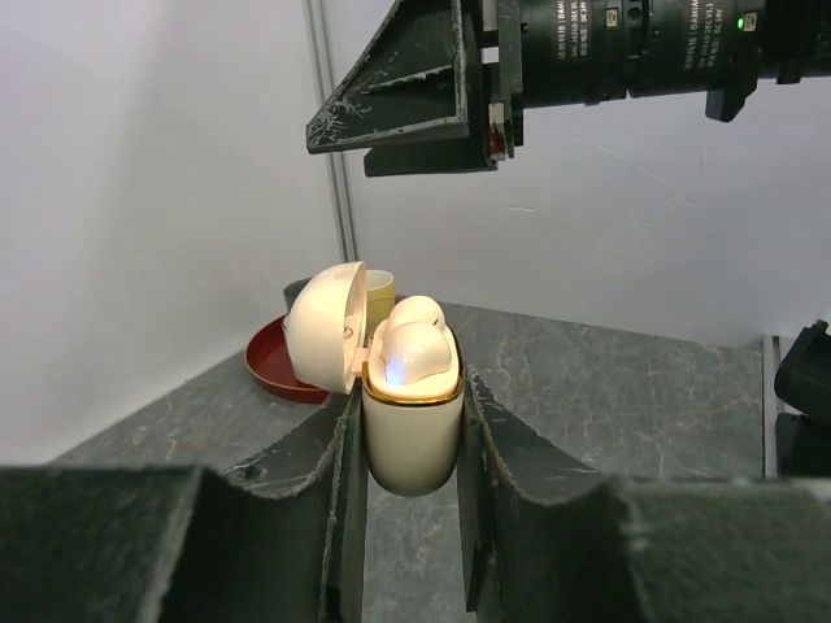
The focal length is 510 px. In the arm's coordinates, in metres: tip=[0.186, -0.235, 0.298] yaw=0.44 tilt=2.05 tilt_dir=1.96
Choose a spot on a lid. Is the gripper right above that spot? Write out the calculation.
Lid: at (327, 325)
Where the gripper would land: below the image
Offset right in the image: about -0.017 m
Offset up in the image: about -0.023 m (measured parallel to the ground, though from here the point appears above the landing spot)
Image right, in the arm's axes = (cos(yaw), sin(yaw)) = (cos(0.44), sin(0.44)) = (0.905, 0.426)
Image up, in the arm's axes = (-sin(yaw), cos(yaw)) = (-0.426, 0.905)
Move = offset right * image right + offset up * image up = -0.017 * (0.905, 0.426) + (-0.023) * (-0.426, 0.905) = (-0.006, -0.028) m
Goal = tip + move = (0.186, -0.235) + (-0.006, -0.028) = (0.180, -0.263) m
Distance to move = sqrt((-0.006)^2 + (-0.028)^2) = 0.029 m
Lined up (within 0.02 m)? 0.029 >= 0.02, so no
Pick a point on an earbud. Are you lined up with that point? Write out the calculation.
Earbud: at (417, 353)
Where the gripper would land: below the image
Offset right in the image: about 0.003 m
Offset up in the image: about -0.031 m (measured parallel to the ground, though from here the point appears above the landing spot)
Image right, in the arm's axes = (cos(yaw), sin(yaw)) = (cos(0.44), sin(0.44)) = (0.905, 0.426)
Image up, in the arm's axes = (-sin(yaw), cos(yaw)) = (-0.426, 0.905)
Move = offset right * image right + offset up * image up = 0.003 * (0.905, 0.426) + (-0.031) * (-0.426, 0.905) = (0.016, -0.027) m
Goal = tip + move = (0.186, -0.235) + (0.016, -0.027) = (0.202, -0.262) m
Distance to move = sqrt(0.016^2 + (-0.027)^2) = 0.031 m
Lined up (within 0.02 m)? 0.031 >= 0.02, so no
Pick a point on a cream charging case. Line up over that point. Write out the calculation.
Cream charging case: at (410, 421)
Where the gripper would land: below the image
Offset right in the image: about 0.000 m
Offset up in the image: about -0.040 m (measured parallel to the ground, though from here the point appears above the landing spot)
Image right, in the arm's axes = (cos(yaw), sin(yaw)) = (cos(0.44), sin(0.44)) = (0.905, 0.426)
Image up, in the arm's axes = (-sin(yaw), cos(yaw)) = (-0.426, 0.905)
Move = offset right * image right + offset up * image up = 0.000 * (0.905, 0.426) + (-0.040) * (-0.426, 0.905) = (0.017, -0.036) m
Goal = tip + move = (0.186, -0.235) + (0.017, -0.036) = (0.203, -0.271) m
Distance to move = sqrt(0.017^2 + (-0.036)^2) = 0.040 m
Lined up to begin with (within 0.02 m)? 0.040 >= 0.02, so no
